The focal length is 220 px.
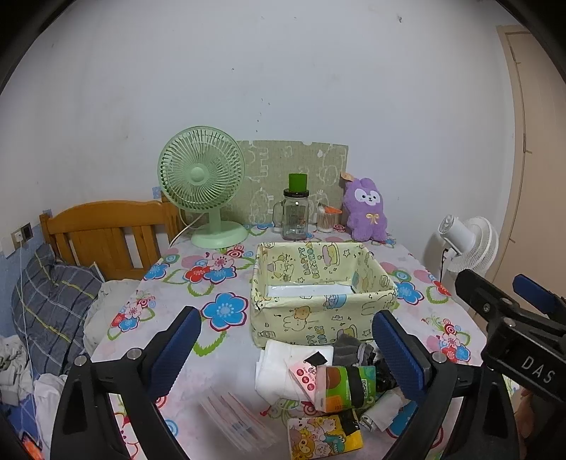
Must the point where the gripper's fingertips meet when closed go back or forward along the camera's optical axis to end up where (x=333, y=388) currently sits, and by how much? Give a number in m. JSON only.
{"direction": "forward", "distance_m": 0.055}

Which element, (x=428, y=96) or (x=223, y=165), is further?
(x=428, y=96)

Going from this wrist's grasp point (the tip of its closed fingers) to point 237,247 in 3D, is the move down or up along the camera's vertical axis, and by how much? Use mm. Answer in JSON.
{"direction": "up", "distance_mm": 34}

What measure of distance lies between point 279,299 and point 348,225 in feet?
1.535

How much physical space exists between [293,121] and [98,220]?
84.0cm

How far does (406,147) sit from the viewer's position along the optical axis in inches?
25.44

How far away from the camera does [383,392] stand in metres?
0.213

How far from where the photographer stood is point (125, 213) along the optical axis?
0.646 meters

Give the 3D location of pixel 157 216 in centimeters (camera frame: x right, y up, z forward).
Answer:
(-44.8, 10.9, 66.2)

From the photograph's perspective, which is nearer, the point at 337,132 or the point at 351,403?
the point at 351,403

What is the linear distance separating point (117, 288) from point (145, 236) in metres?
0.247

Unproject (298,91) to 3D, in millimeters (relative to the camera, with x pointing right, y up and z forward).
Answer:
(42, 487, 555)

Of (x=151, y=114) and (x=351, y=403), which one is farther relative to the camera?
(x=151, y=114)

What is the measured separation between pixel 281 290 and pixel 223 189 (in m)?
0.267

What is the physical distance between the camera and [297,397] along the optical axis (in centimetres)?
21.0

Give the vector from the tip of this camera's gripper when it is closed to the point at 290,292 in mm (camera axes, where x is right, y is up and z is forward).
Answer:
(10, -47, 262)

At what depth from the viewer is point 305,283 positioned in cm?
40.7

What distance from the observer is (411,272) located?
475mm

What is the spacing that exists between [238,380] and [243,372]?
0.049 feet

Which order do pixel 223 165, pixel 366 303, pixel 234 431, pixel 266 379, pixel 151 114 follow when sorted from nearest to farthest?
pixel 234 431, pixel 266 379, pixel 366 303, pixel 223 165, pixel 151 114

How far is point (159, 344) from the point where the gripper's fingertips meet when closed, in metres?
0.078

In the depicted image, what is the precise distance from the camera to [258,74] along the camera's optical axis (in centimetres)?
51.9

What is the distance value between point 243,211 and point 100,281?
2.297ft

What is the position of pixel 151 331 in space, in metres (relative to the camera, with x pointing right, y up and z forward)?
(-0.223, -0.140, 0.295)

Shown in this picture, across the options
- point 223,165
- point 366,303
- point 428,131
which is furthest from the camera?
point 428,131

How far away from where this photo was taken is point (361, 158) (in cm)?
66.5

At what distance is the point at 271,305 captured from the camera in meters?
0.242
